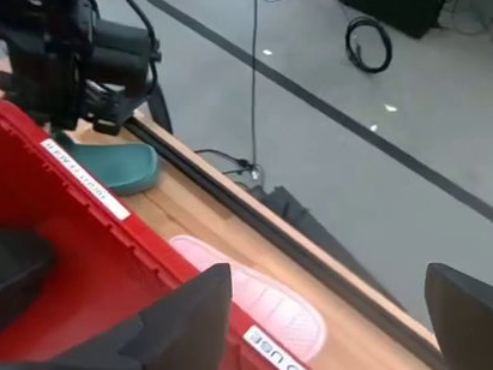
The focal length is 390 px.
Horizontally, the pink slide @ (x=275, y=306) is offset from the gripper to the left.
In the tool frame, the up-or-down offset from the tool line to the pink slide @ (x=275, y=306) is 21.0 cm down.
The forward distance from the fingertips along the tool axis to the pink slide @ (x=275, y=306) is 28.7 cm.
